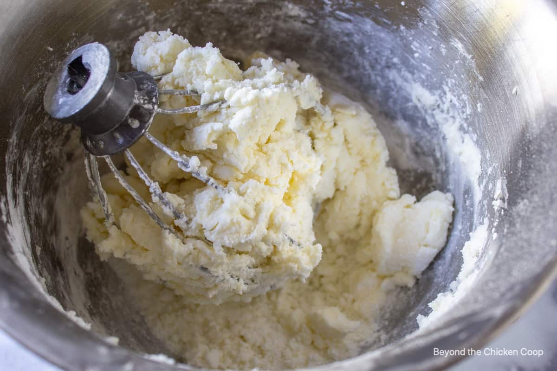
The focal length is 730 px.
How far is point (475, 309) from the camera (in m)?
0.288
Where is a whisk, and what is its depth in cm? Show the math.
Position in the image: (119, 121)
Opposite edges: (68, 56), (209, 241)
Apparent size = sqrt((209 - 68)^2 + (241 - 56)^2) = 233 px
Actual size: about 10.5 cm
Distance = focal length * actual size / apparent size = 730 * 10.5 / 233 = 32.9 cm
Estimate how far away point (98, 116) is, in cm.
31.8
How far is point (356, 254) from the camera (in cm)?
42.4
